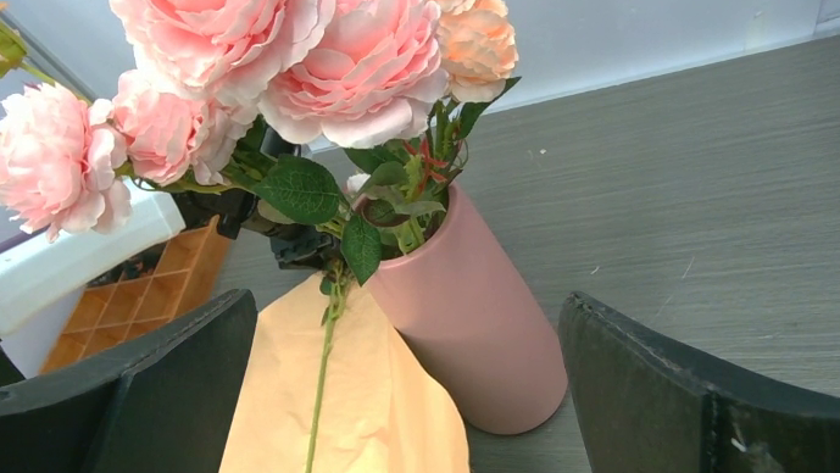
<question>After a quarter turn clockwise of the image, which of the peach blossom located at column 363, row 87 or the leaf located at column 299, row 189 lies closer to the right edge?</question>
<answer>the peach blossom</answer>
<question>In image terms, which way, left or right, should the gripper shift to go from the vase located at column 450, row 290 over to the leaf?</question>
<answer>left</answer>
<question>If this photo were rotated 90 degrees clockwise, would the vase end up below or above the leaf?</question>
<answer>below</answer>
